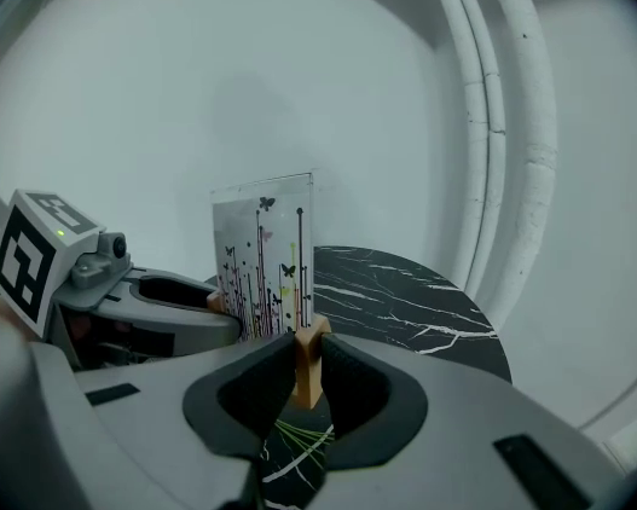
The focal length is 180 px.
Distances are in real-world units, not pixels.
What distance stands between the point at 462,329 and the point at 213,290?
40.3cm

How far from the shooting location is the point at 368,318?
0.352 metres

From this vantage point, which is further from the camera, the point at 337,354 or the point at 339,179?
the point at 339,179

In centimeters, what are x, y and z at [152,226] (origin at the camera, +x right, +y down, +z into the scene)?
(-62.6, -10.3, 53.7)

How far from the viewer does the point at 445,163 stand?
0.655 meters

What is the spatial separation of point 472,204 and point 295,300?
0.604 metres

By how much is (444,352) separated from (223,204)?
0.366 m

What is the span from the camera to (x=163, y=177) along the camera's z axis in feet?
1.600

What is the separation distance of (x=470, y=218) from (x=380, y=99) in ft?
1.690

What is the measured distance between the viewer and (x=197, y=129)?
18.11 inches

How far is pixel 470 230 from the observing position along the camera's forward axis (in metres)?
0.472

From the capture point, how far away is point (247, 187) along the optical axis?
0.107 meters

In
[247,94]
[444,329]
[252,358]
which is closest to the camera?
[252,358]

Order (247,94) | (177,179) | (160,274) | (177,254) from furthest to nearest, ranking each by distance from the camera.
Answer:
(177,254) → (177,179) → (247,94) → (160,274)

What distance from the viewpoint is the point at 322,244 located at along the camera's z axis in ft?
2.317

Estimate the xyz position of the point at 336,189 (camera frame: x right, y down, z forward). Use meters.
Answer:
(0.067, -0.238, 0.634)

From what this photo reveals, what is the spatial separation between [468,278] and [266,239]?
2.278ft

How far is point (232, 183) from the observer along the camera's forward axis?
1.834 feet

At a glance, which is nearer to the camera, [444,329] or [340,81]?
[444,329]

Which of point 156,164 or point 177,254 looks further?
point 177,254

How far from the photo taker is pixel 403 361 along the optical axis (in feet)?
0.235

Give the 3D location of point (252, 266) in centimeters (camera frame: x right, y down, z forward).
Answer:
(-4.3, 0.8, 11.5)

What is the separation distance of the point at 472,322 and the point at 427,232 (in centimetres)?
58.9
